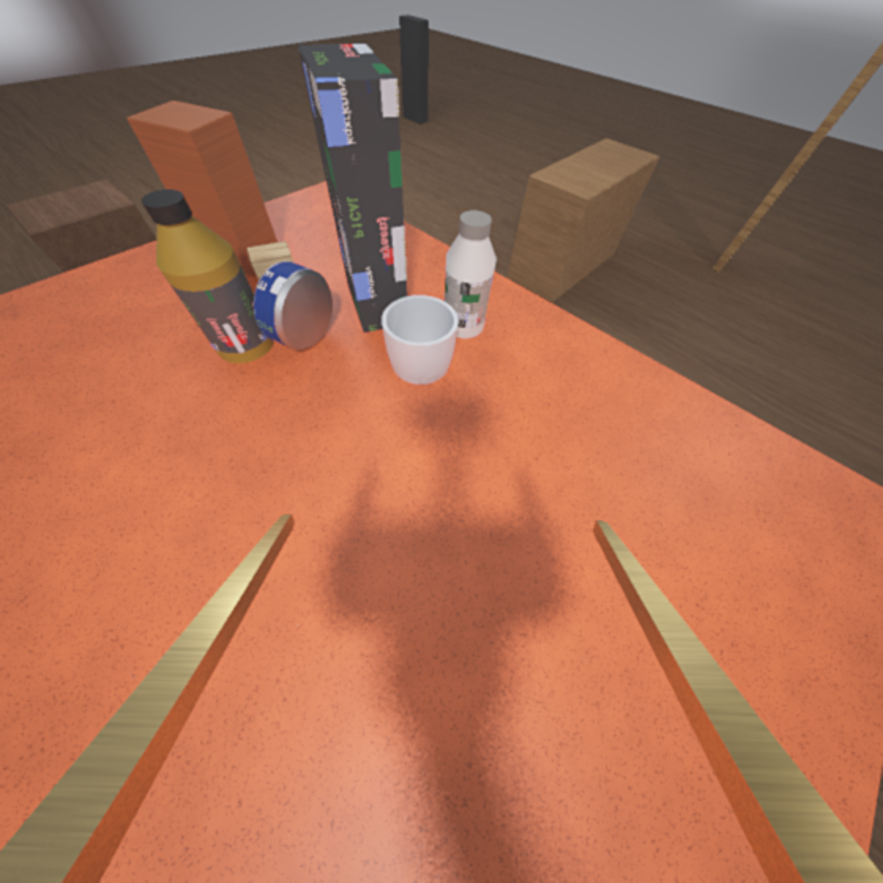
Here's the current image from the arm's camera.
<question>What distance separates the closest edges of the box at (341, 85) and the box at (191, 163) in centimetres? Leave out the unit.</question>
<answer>12.2</answer>
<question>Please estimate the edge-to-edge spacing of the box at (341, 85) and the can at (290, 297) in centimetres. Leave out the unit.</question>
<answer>2.5</answer>
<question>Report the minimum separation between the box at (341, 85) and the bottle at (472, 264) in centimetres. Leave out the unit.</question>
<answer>4.2</answer>
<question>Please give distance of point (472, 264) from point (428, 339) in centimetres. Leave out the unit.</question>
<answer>9.5</answer>
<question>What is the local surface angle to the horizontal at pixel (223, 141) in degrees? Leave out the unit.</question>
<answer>90</answer>
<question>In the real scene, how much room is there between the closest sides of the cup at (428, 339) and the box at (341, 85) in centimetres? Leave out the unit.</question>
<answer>2.9</answer>
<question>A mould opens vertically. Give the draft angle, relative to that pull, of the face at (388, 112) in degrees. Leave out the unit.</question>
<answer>0</answer>
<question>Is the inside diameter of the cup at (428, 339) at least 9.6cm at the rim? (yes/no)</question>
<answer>No.</answer>
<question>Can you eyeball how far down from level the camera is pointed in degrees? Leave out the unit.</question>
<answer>58</answer>
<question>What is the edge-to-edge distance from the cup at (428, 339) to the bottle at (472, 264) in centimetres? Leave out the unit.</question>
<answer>2.3</answer>
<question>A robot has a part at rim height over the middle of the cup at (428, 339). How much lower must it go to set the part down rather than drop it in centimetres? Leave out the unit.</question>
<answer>5.7</answer>
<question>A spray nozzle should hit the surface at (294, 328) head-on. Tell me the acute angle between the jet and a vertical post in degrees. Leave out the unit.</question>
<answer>90</answer>
